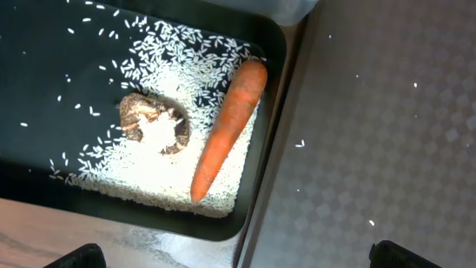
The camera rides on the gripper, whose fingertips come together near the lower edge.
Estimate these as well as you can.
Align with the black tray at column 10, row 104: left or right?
left

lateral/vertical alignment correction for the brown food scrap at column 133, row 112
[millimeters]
left by 87 mm / up by 2 mm

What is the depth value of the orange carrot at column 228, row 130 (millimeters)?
240 mm

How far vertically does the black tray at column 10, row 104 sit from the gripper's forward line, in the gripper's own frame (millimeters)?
up by 4 mm

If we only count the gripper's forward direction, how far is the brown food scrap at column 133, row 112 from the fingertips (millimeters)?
155 mm

